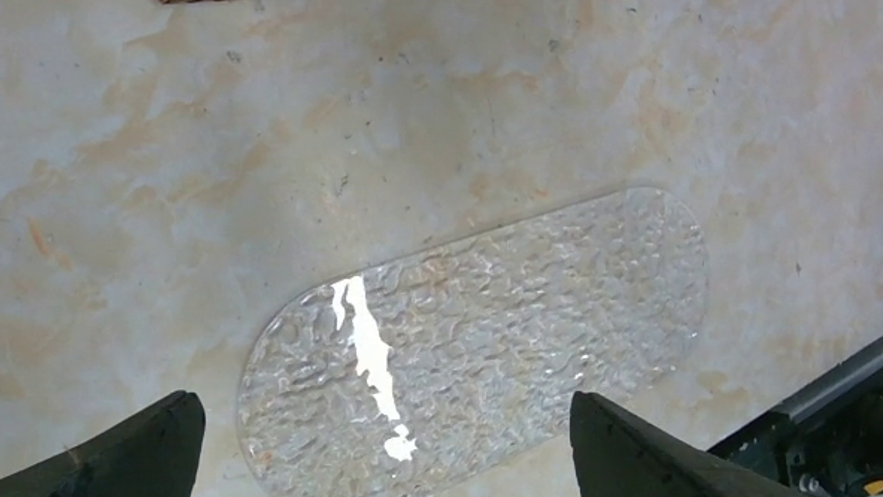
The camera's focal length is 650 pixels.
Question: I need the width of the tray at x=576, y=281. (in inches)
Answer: Around 4.7 inches.

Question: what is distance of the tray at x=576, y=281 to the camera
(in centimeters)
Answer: Around 35.2 centimeters.

